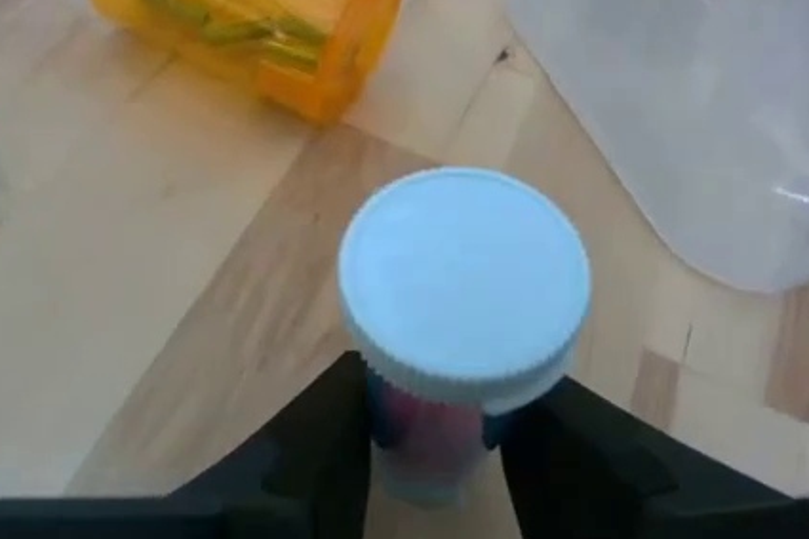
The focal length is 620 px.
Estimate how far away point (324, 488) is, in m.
0.06
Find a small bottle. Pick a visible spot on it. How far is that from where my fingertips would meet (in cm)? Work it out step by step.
Where the fingertips would meet: pixel (430, 377), depth: about 11.0 cm
Small bottle: pixel (463, 282), depth: about 6.2 cm
Ahead = object depth - fingertip depth = 6.2 - 11.0 = -4.8 cm
Right of the fingertips: about -0.1 cm
Down from the fingertips: about -1.8 cm
Straight-line distance = sqrt(ahead^2 + right^2 + down^2) = sqrt((-4.8)^2 + (-0.1)^2 + (-1.8)^2) = 5.1 cm
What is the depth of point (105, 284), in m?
0.12
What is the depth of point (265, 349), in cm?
12.3
